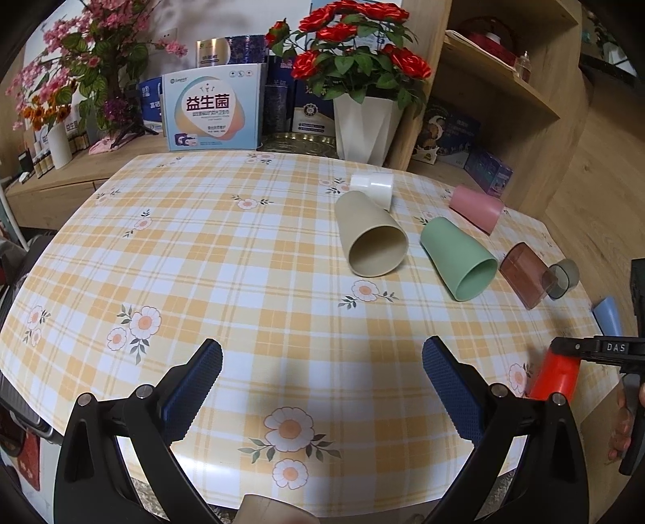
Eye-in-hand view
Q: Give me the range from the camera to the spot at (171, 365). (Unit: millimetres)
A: Roughly 180 mm.
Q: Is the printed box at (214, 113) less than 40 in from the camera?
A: yes
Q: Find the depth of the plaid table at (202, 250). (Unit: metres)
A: Approximately 0.279 m.
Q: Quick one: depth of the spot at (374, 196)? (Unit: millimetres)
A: I'd say 361 mm.
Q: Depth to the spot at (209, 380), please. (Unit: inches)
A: Approximately 3.7 in.
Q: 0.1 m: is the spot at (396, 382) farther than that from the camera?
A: yes
